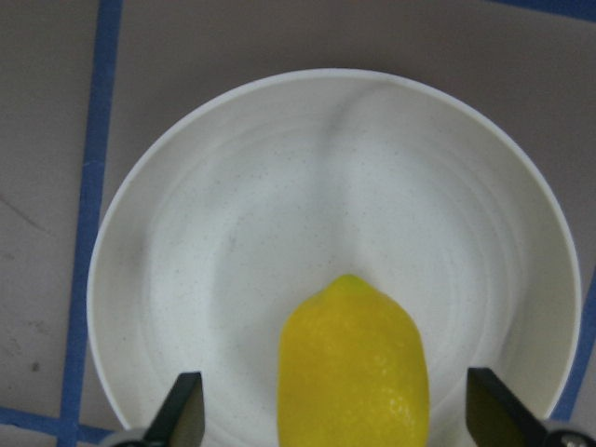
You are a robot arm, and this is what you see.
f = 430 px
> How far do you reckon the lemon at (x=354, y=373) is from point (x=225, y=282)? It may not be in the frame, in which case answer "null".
The distance is about 78 mm.
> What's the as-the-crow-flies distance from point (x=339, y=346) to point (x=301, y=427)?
My estimate is 31 mm.
